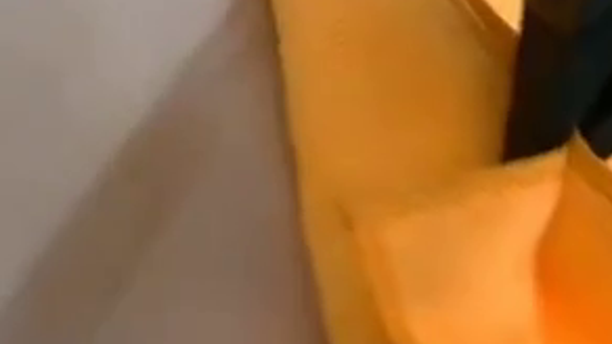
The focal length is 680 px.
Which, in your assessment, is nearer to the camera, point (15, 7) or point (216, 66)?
point (15, 7)

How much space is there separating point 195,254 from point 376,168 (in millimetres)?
44

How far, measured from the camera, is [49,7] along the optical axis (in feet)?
0.44

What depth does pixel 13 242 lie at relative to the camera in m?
0.11

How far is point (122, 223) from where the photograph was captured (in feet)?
0.41

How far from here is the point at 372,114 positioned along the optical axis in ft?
0.50

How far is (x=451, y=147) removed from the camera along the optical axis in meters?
0.14

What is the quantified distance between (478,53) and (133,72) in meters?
0.07

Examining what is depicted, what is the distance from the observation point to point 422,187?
143mm

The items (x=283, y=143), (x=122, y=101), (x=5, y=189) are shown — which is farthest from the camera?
(x=283, y=143)

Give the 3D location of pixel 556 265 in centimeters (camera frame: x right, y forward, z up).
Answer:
(5.1, 13.4, -1.9)

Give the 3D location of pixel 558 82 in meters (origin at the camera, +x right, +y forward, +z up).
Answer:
(0.047, 0.126, 0.016)

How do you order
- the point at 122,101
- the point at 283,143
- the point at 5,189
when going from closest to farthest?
the point at 5,189, the point at 122,101, the point at 283,143

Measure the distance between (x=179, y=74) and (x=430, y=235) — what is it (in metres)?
0.06

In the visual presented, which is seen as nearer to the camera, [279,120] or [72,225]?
[72,225]

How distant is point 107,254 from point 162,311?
14mm

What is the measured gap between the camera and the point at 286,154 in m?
0.16

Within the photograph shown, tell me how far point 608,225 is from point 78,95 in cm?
10.2

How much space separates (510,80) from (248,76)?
58 mm

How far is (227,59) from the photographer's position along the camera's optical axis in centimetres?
15.7

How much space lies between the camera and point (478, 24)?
0.15 metres

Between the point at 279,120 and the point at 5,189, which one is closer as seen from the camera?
the point at 5,189

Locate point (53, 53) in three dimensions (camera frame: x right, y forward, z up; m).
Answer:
(-0.045, 0.131, 0.021)
